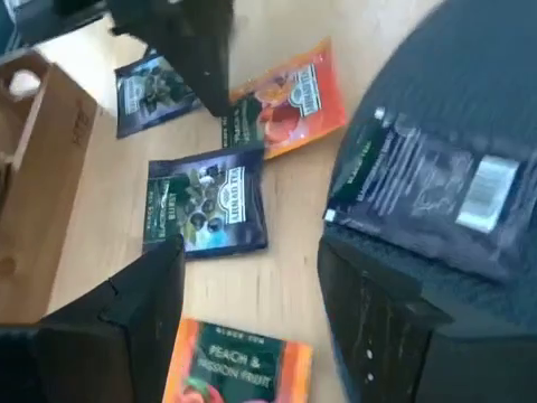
How far are the tips of the gripper jaws from the dark blackcurrant sachet seen at (205, 206)?
Answer: 0.099 metres
